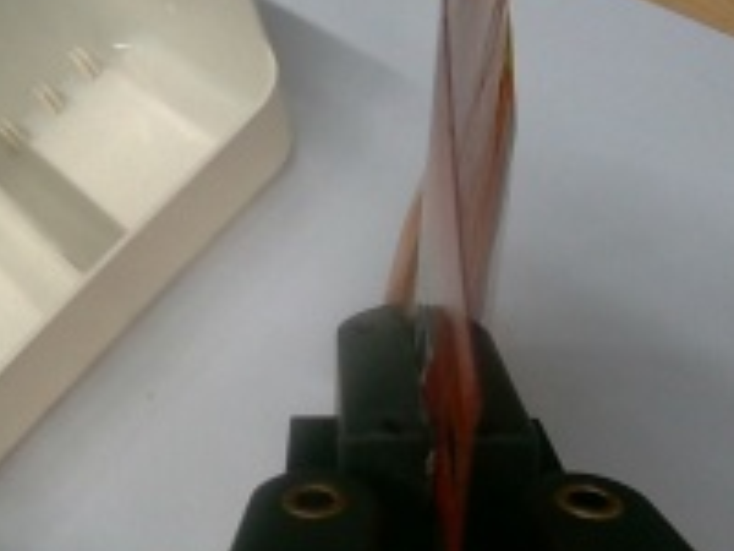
**the depth at the spot at (269, 347), in centimeters? Roughly is fine.**
32

**Out of the spot at (544, 325) and the spot at (390, 376), which is closer in?**
spot at (390, 376)

**nearer the camera? the spot at (361, 479) or the spot at (38, 420)**
spot at (361, 479)

**Check: the spot at (420, 464) nearer than 5 cm to camera? (yes/no)**
no

**How far into the scene is the spot at (137, 196), counting from the camera, in centimeters? Roughly is fine.**
36

**What is the distance between the spot at (137, 196) and the spot at (38, 420), measured point to point, in centimeters? Roughly is fine.**
11

